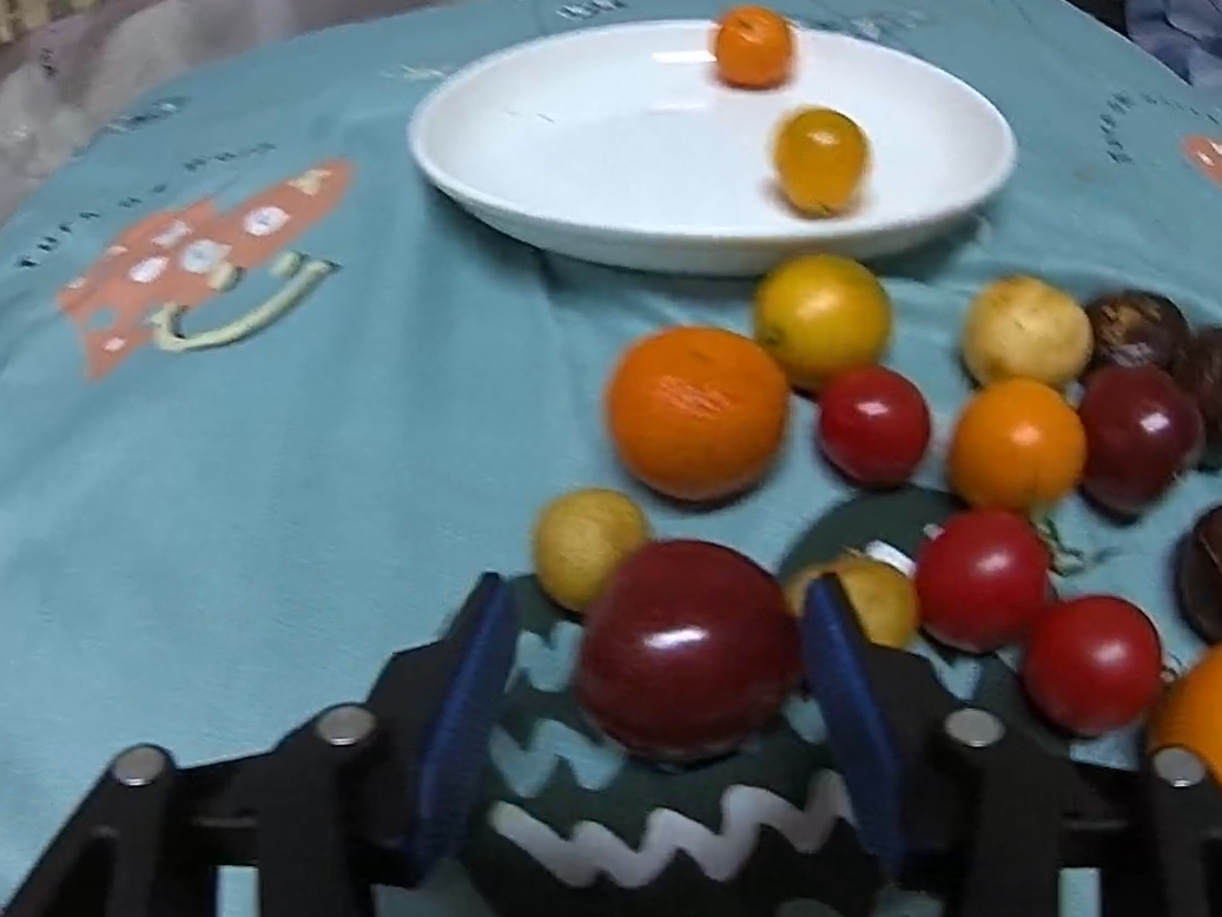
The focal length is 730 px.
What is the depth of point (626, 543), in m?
0.15
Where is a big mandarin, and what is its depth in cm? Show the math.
Location: (692, 402)
Opposite edges: (608, 384), (781, 441)
Span in pixels = sqrt((781 - 608)^2 + (441 - 384)^2) = 182 px
Real span: about 4.2 cm
Depth = focal length * real span / span in pixels = 730 * 4.2 / 182 = 16.8 cm
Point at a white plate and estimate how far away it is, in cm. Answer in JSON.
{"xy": [607, 146], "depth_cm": 31.6}
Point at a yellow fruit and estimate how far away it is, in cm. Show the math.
Location: (587, 535)
Opposite edges: (541, 584), (622, 495)
Span in pixels = sqrt((622 - 541)^2 + (584 - 495)^2) = 120 px
Real span: about 2.6 cm
Depth = focal length * real span / span in pixels = 730 * 2.6 / 120 = 15.8 cm
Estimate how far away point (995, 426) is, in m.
0.16
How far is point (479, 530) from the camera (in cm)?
16.9
